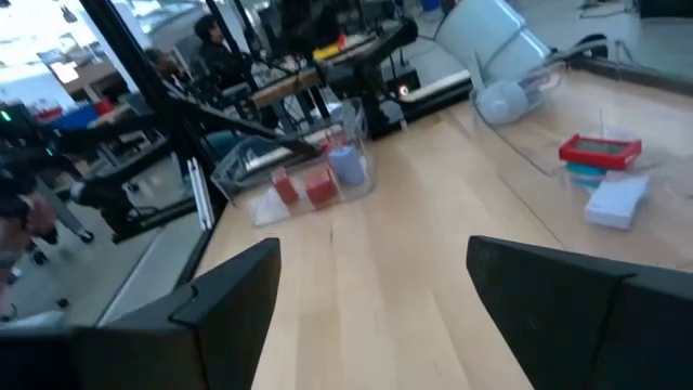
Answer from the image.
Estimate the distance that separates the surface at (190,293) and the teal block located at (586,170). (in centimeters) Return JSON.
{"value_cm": 41.2}
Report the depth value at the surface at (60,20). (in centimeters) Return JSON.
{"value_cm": 351.0}
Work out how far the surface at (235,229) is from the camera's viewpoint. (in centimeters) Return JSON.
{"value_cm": 62.6}
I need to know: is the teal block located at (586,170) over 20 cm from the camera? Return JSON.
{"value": true}
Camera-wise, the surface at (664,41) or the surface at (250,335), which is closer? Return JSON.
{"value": "surface at (250,335)"}
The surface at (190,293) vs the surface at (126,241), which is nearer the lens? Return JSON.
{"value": "surface at (190,293)"}
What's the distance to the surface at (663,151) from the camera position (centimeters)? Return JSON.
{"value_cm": 37.1}
